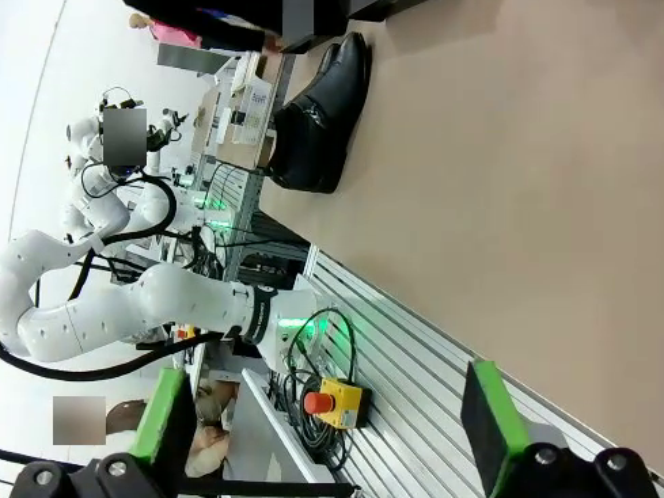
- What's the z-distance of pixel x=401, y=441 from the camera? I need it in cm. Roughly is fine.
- 71cm
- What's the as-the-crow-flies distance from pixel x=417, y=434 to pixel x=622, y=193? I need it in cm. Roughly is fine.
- 49cm
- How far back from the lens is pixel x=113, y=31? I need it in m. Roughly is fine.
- 4.26m
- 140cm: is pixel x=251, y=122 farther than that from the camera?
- yes
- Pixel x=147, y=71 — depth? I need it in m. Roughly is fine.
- 4.43m
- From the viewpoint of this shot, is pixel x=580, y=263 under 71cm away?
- yes
